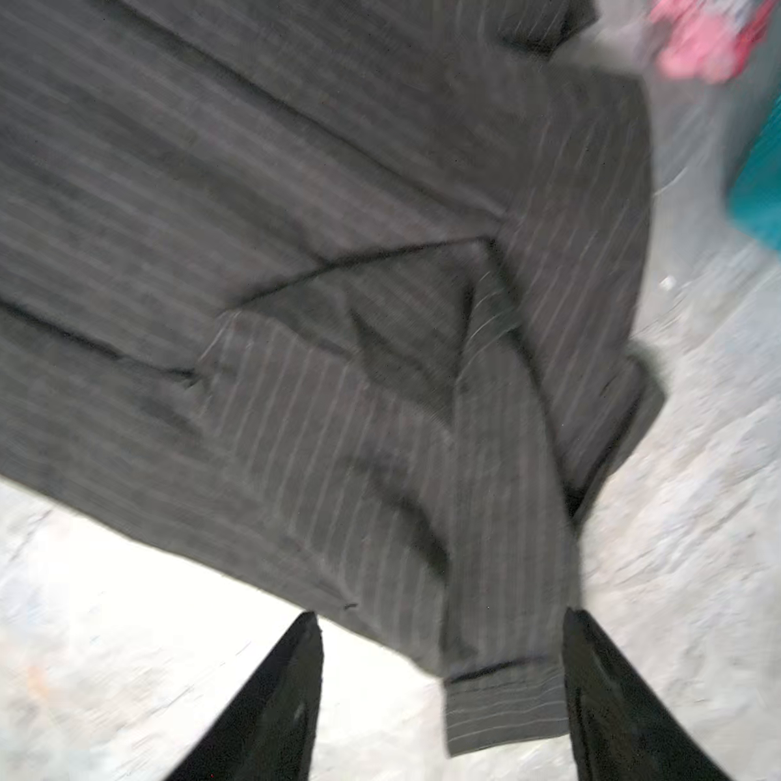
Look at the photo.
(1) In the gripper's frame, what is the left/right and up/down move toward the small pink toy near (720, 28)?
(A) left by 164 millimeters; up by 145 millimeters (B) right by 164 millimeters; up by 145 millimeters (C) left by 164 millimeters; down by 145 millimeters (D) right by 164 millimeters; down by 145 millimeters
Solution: B
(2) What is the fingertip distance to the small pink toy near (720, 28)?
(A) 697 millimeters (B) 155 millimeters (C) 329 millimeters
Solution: C
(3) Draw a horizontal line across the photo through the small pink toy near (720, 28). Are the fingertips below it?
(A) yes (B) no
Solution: A
